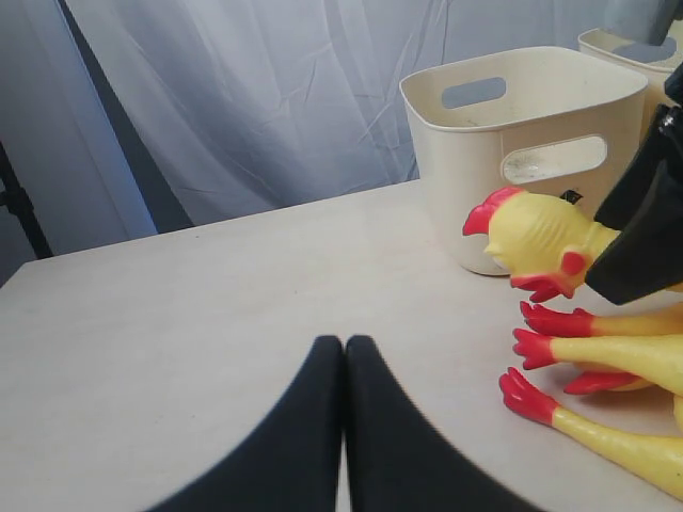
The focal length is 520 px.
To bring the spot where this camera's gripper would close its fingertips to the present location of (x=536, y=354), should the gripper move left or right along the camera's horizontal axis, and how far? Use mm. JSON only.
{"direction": "right", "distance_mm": 116}

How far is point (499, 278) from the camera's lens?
0.47m

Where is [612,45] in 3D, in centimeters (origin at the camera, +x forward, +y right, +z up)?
(59.0, 30.2, 20.8)

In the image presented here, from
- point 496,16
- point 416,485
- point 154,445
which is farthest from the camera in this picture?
point 496,16

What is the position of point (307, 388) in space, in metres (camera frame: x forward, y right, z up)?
(0.090, -0.006, -0.027)

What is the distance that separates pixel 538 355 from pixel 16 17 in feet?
3.15

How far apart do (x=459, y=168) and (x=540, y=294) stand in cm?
15.3

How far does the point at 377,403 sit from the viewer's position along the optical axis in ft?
0.28

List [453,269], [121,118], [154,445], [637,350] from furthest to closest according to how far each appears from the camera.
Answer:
1. [121,118]
2. [453,269]
3. [154,445]
4. [637,350]

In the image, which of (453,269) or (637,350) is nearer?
(637,350)

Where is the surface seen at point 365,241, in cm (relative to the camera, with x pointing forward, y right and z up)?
(58.0, 2.8, -1.0)

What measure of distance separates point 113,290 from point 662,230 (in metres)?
0.54

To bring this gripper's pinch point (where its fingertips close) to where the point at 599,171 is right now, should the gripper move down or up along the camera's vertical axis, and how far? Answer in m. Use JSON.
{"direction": "up", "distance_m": 0.080}

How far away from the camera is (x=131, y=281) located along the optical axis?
60.7 cm

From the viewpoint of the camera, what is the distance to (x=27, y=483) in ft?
1.22

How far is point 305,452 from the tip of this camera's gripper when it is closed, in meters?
0.05

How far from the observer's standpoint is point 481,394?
360 millimetres

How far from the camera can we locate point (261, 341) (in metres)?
0.46

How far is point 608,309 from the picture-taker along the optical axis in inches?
16.04

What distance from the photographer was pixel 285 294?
51.8cm

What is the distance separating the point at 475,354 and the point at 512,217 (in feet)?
0.48

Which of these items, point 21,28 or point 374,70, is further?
point 21,28

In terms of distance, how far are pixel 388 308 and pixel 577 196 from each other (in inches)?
7.10

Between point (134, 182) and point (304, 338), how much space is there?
2.251 ft

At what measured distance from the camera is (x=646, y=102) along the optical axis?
0.45m

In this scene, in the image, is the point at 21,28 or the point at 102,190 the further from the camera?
the point at 102,190

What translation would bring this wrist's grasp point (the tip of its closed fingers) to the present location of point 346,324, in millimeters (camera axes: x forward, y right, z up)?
(337, 4, -49)
